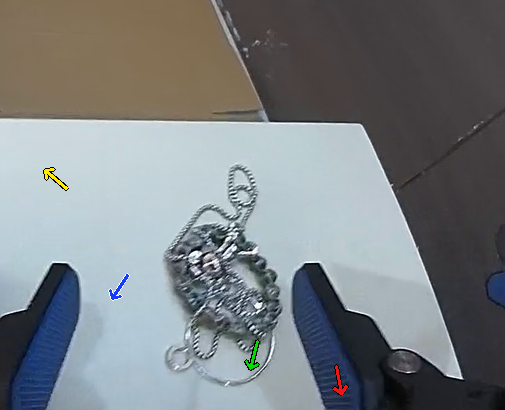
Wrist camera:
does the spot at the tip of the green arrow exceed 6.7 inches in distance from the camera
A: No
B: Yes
B: Yes
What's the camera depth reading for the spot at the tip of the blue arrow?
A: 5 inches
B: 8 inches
B: 8 inches
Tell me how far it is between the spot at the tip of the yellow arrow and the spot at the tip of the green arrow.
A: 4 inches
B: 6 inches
B: 6 inches
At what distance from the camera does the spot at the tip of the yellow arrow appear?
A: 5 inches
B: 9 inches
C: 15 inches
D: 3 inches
B: 9 inches
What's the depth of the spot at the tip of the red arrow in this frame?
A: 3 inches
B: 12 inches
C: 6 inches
A: 3 inches
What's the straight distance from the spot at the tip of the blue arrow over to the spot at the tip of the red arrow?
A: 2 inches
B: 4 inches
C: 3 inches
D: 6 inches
D: 6 inches
